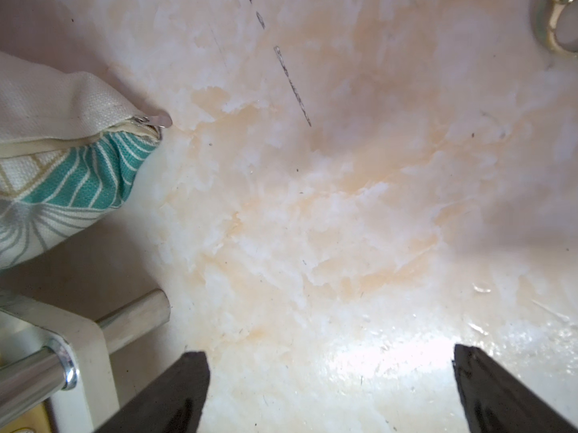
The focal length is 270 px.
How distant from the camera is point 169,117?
19.3 cm

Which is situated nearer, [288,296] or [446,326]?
[446,326]

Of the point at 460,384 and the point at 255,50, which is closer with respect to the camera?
the point at 460,384

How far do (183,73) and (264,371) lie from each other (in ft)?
0.634

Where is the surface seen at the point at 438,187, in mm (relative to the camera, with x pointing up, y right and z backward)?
(13, 71, -117)

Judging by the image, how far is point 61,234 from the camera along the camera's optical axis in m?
0.208

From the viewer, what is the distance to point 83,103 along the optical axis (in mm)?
191

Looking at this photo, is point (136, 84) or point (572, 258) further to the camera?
point (136, 84)

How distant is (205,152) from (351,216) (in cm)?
10.4

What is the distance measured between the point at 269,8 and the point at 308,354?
0.617 feet

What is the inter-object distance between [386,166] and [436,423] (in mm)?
136

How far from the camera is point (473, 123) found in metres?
0.106

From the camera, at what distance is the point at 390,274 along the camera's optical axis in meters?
0.137

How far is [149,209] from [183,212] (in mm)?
35

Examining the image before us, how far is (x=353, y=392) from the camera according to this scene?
16.2cm

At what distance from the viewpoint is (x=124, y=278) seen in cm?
25.7

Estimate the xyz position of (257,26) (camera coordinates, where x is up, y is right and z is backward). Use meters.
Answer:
(0.095, -0.015, -0.149)

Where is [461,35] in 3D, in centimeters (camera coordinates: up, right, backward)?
(7.0, 7.2, -10.3)

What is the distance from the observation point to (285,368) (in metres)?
0.186

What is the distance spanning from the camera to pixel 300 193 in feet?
0.509

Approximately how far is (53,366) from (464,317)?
0.750 feet

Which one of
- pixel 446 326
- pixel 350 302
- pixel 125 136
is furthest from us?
pixel 125 136

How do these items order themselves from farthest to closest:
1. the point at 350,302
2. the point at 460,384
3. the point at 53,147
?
1. the point at 53,147
2. the point at 350,302
3. the point at 460,384
